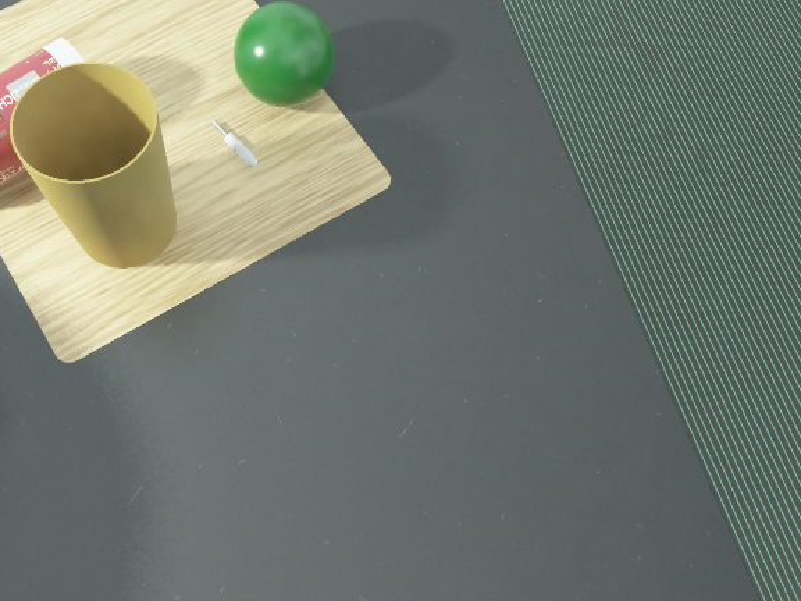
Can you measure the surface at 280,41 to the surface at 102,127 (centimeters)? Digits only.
13.3

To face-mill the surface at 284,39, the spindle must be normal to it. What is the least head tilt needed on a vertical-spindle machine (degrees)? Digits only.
24

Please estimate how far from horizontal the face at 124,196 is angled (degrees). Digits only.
87

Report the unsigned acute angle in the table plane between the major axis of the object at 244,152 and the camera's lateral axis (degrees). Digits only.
48

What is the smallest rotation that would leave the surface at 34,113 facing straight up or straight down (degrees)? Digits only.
88

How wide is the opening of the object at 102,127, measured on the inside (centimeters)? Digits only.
8.1

